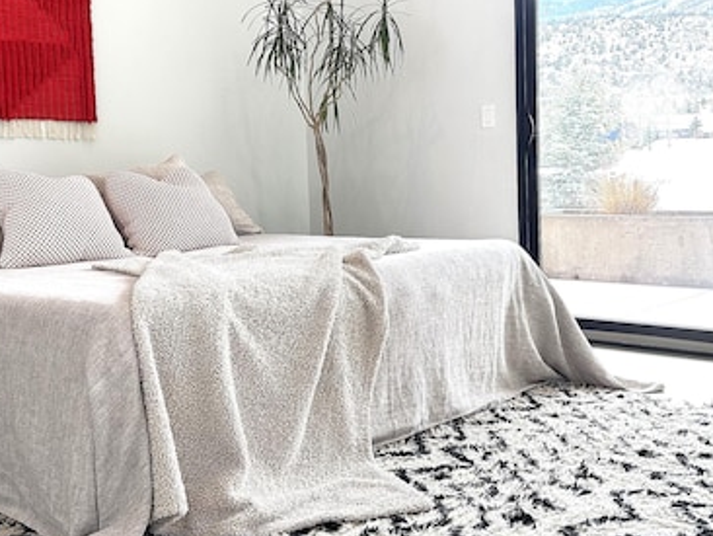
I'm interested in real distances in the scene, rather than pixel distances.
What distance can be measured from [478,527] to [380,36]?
2977 mm

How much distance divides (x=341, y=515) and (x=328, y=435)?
0.93 ft

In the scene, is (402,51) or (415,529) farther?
(402,51)

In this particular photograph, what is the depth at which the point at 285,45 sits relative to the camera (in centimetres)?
465

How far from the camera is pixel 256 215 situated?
16.4 feet

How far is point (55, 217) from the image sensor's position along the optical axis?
10.9ft

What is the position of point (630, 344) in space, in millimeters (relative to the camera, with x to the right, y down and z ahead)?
(1255, 346, 4175)

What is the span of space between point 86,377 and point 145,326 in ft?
0.54

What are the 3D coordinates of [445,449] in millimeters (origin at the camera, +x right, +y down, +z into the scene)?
(260, 528, 2699)

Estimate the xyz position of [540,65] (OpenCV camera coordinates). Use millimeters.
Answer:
(902, -993, 4381)

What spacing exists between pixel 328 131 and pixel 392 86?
517mm

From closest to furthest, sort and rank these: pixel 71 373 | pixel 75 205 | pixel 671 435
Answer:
1. pixel 71 373
2. pixel 671 435
3. pixel 75 205

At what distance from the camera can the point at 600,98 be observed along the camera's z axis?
13.9ft

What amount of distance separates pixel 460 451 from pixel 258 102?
2841 millimetres

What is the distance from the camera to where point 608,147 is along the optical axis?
13.9 feet

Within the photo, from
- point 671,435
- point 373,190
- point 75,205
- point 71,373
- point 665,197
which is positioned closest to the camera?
point 71,373

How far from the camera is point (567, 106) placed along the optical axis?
4330mm

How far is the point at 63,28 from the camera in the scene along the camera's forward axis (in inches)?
160

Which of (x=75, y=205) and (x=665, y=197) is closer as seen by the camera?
(x=75, y=205)

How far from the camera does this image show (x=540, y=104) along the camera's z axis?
4.39 metres

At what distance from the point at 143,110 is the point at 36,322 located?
237cm

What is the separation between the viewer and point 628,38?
4.12m
